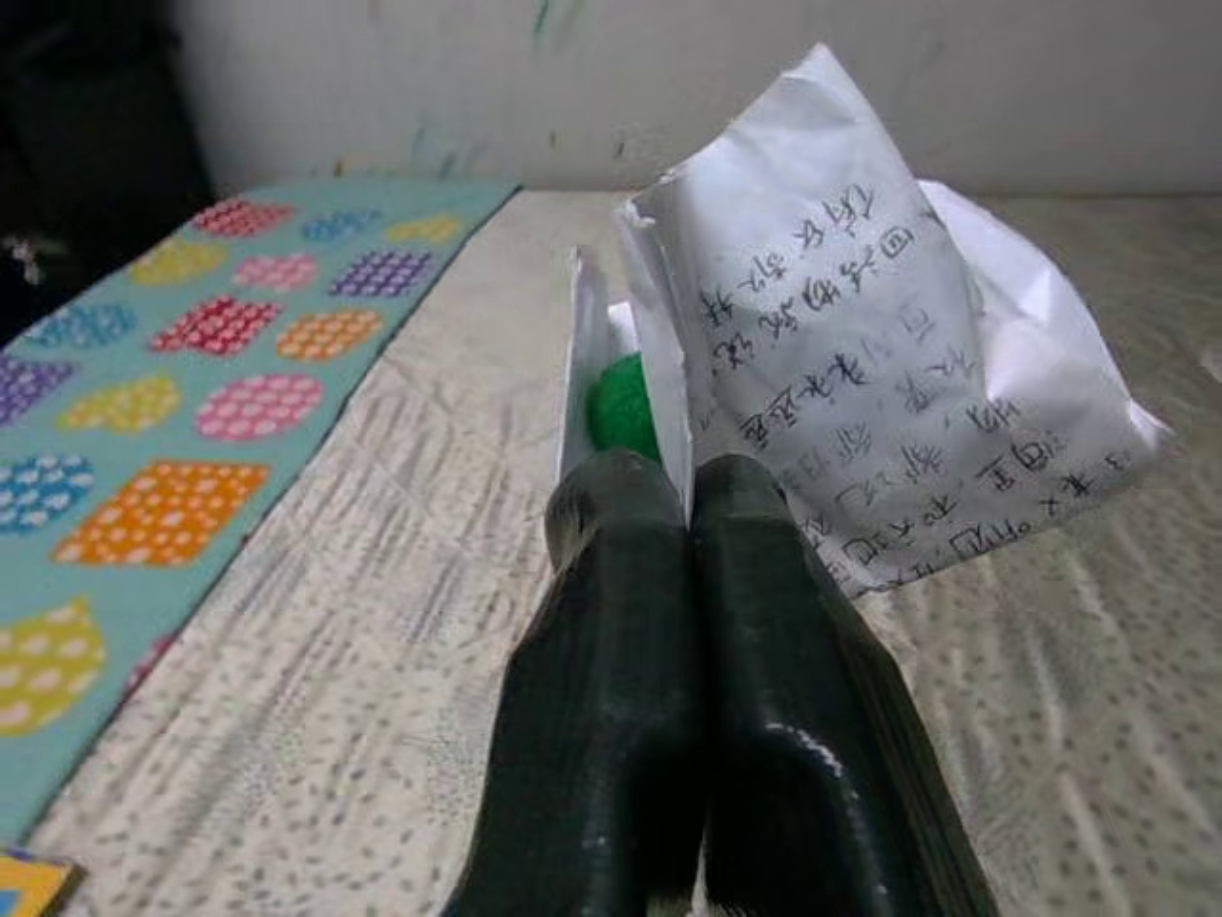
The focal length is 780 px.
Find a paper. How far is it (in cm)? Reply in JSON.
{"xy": [881, 342], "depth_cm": 11.6}
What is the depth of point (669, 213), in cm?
11.5
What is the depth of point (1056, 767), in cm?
46.0
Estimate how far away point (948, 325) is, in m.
0.112
